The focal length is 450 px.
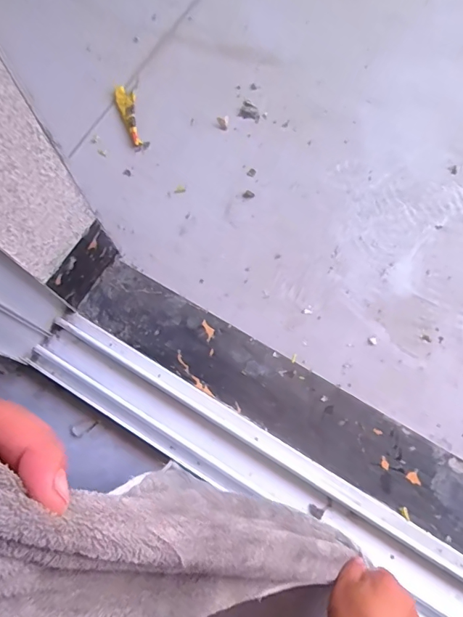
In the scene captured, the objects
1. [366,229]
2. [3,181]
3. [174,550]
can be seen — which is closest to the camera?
[174,550]

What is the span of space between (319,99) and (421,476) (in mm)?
525

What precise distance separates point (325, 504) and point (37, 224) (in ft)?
1.373

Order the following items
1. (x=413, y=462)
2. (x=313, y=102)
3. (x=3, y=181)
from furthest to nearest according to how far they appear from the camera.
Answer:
(x=313, y=102) → (x=413, y=462) → (x=3, y=181)

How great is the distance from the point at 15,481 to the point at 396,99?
70.6 centimetres

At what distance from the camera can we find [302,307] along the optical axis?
572 millimetres

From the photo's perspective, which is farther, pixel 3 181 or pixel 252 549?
pixel 3 181

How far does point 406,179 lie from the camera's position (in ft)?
2.053

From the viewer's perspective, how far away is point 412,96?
669 millimetres

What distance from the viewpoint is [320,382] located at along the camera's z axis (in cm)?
54.6

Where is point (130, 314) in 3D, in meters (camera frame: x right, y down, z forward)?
(-0.126, 0.008, 0.568)

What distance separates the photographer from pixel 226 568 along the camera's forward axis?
247mm

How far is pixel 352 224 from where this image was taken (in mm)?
604

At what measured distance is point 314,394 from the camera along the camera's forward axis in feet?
1.776

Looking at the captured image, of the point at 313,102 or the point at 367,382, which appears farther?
the point at 313,102

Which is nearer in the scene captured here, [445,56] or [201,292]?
[201,292]

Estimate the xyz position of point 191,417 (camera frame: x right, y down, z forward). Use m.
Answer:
(-0.047, 0.128, 0.535)

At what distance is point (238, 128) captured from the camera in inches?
25.53

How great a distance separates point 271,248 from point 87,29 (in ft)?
1.503

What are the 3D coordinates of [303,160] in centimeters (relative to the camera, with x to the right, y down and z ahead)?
(10.1, -20.7, 63.5)

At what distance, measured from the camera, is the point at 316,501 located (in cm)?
50.6

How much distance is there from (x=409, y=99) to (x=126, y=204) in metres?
0.441
